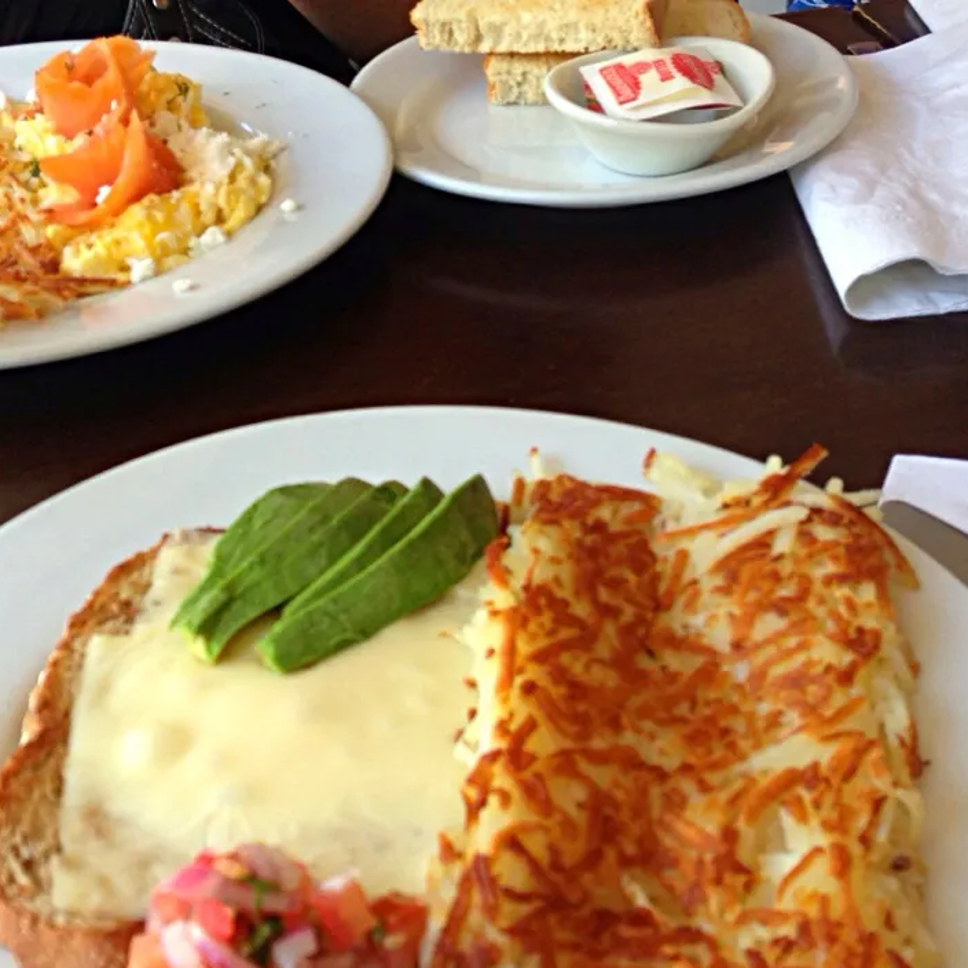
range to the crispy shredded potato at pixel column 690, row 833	432 millimeters
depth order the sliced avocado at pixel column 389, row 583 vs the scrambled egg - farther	the scrambled egg
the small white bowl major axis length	67 millimeters
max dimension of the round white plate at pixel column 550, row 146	162 millimeters
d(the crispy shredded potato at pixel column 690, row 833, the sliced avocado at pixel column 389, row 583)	103 millimeters
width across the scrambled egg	77 millimeters
